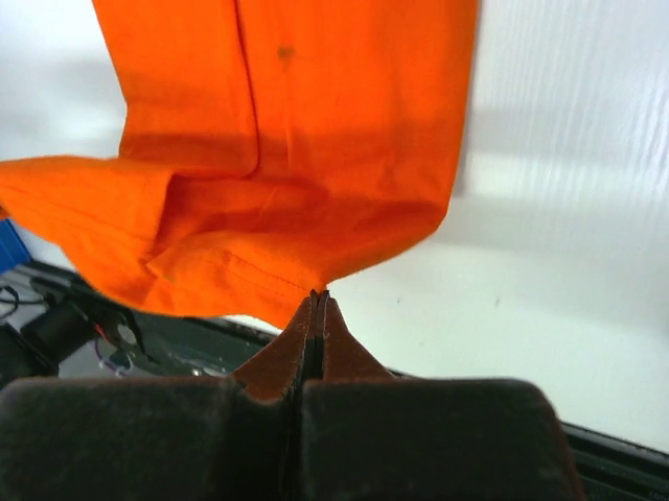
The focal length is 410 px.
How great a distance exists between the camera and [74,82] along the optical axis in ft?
0.985

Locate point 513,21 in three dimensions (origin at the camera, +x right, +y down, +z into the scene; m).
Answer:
(0.070, -0.091, 0.160)

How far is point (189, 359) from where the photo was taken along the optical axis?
0.454 m

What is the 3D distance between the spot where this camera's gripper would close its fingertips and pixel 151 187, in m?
0.102

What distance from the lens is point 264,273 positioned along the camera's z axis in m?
0.169

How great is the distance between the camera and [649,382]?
21.5 cm

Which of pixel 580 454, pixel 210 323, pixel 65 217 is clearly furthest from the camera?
pixel 210 323

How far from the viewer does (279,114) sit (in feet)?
0.745

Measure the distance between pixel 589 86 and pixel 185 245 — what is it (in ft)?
0.610

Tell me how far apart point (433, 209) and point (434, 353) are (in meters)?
0.114

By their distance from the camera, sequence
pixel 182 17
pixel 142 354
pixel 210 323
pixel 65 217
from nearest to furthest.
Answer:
1. pixel 65 217
2. pixel 182 17
3. pixel 210 323
4. pixel 142 354

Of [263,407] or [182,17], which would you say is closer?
[263,407]

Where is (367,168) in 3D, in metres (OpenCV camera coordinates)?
(0.016, -0.044, 0.215)

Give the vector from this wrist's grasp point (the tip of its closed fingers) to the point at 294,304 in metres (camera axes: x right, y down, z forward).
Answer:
(-0.011, 0.001, 0.015)

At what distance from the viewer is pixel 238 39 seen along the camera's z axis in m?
0.217

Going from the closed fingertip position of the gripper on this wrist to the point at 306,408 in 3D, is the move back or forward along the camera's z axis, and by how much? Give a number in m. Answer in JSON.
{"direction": "back", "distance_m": 0.112}

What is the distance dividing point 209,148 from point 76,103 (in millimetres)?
142

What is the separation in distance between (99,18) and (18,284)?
472 millimetres

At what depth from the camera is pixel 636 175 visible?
168 mm

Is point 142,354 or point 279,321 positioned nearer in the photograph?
point 279,321

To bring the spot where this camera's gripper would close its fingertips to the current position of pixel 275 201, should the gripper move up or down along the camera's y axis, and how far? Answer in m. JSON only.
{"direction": "up", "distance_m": 0.049}

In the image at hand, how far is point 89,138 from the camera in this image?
0.327 metres

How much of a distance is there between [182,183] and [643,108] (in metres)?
0.224

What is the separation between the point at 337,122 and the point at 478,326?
0.477 ft

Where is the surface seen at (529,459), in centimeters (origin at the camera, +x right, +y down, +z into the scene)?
(1.4, 1.5, 3.0)

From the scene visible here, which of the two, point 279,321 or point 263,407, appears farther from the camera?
point 279,321

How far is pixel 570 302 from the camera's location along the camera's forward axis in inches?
8.33
